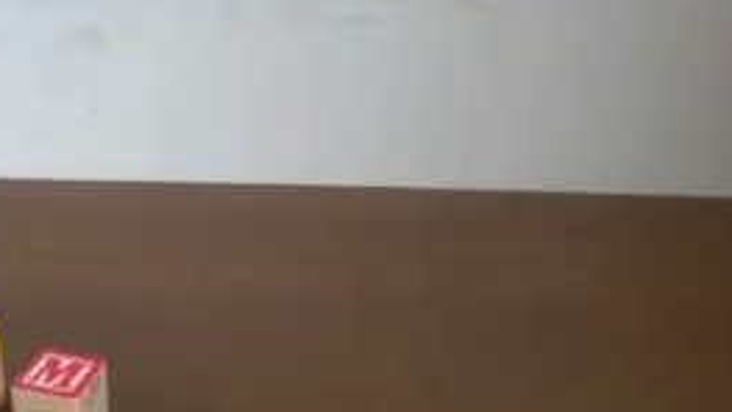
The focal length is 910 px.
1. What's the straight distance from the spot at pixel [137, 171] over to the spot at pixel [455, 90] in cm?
22 cm.
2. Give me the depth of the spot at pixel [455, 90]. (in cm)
62 cm.
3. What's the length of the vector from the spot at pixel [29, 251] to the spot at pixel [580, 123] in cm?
37 cm.
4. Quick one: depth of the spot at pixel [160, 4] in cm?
57 cm.
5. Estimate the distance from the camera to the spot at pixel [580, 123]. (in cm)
64 cm.
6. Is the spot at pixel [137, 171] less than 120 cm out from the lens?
Yes.
